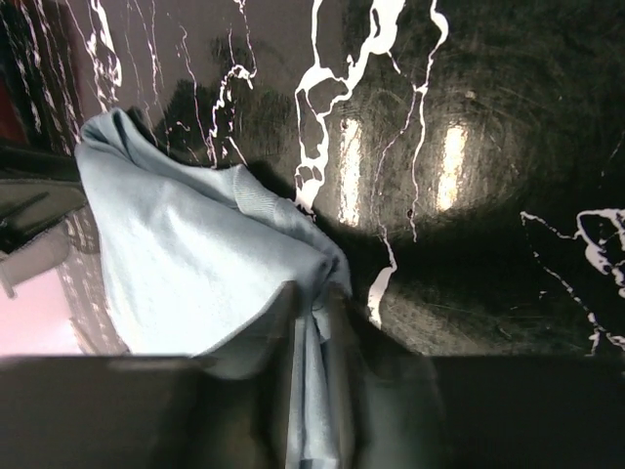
From the viewpoint of this photo, the cloth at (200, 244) is 18.8 centimetres away.
The horizontal offset in the image from the tool tip to the cloth is 5.5 centimetres left.
